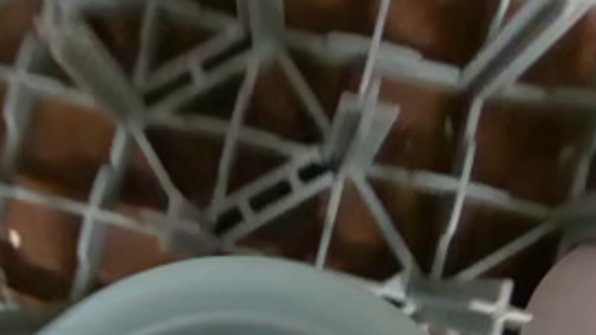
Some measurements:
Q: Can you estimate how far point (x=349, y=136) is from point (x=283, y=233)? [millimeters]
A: The distance is about 39mm.
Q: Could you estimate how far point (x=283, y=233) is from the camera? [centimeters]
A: 24.0cm or so.
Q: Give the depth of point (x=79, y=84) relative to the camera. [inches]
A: I'd say 9.5in.
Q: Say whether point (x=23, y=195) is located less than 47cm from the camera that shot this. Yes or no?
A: yes
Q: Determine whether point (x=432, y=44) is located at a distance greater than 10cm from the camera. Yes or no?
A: yes
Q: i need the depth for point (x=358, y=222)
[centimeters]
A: Depth: 24.2cm.
